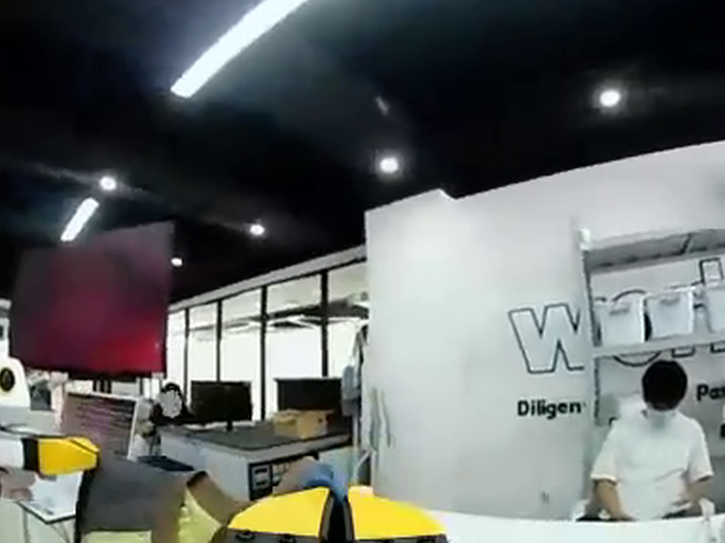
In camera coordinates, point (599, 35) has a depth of 1801 millimeters.
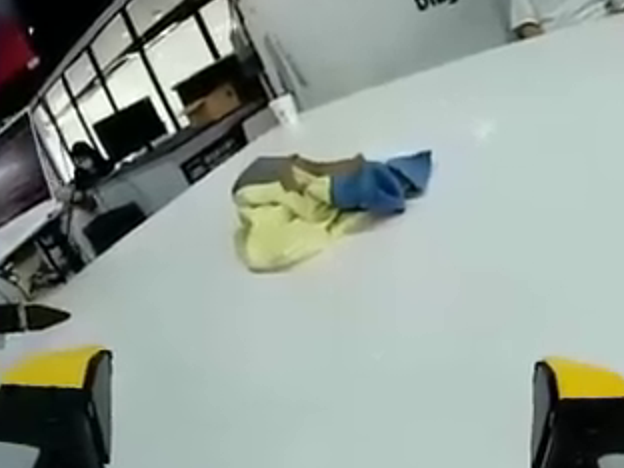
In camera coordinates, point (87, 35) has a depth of 4466 millimeters.
